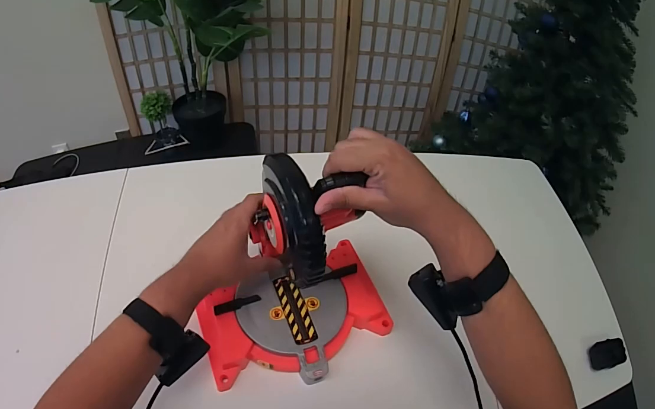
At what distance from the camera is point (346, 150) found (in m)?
0.316

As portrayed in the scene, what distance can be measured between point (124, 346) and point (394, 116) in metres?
1.377

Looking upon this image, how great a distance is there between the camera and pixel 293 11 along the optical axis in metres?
1.080

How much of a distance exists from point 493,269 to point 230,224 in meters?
0.284

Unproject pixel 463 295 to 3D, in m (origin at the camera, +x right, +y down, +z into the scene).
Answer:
(0.132, 0.079, 0.321)

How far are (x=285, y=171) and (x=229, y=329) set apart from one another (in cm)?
22.7

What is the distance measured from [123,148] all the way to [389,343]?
111.6 cm

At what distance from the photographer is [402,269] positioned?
0.582 metres

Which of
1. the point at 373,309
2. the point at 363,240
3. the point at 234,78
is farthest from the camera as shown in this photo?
the point at 234,78

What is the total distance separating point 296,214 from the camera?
1.066ft

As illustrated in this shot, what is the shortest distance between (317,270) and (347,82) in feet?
3.591

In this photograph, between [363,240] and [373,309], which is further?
[363,240]

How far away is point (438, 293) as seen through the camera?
35.7 centimetres

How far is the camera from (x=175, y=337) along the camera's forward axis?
1.071ft

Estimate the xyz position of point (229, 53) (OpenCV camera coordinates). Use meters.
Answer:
(-0.286, -0.491, 1.065)

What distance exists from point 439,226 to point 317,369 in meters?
0.244

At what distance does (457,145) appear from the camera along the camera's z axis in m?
1.203

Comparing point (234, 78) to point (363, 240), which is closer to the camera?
point (363, 240)

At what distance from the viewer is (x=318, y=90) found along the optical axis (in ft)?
4.319

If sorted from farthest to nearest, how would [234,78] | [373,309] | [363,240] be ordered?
1. [234,78]
2. [363,240]
3. [373,309]

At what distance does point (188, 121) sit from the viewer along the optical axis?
1.138 m

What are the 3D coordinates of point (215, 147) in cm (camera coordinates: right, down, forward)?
(-37.9, -20.7, 121.5)
